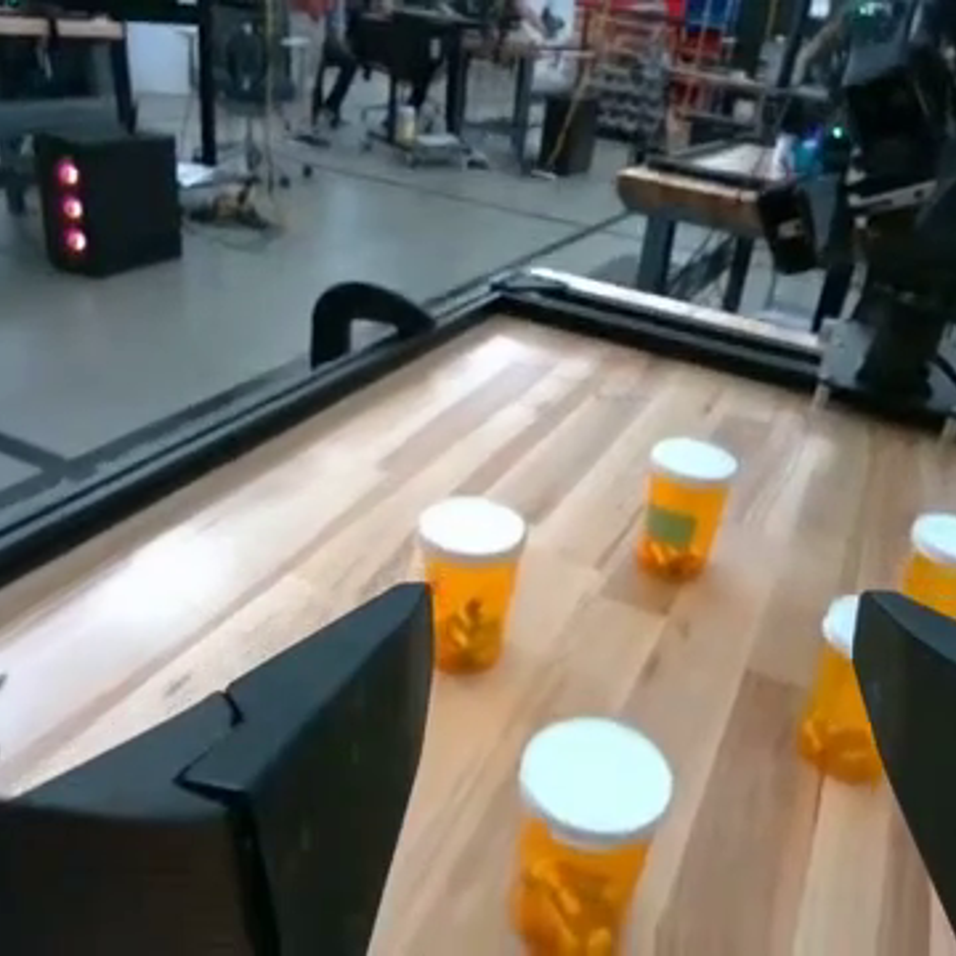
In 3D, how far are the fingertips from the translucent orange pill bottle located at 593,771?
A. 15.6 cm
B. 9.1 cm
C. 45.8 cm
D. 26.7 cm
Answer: A
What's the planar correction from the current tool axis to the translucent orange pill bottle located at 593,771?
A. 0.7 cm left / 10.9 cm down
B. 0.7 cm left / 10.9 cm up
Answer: A
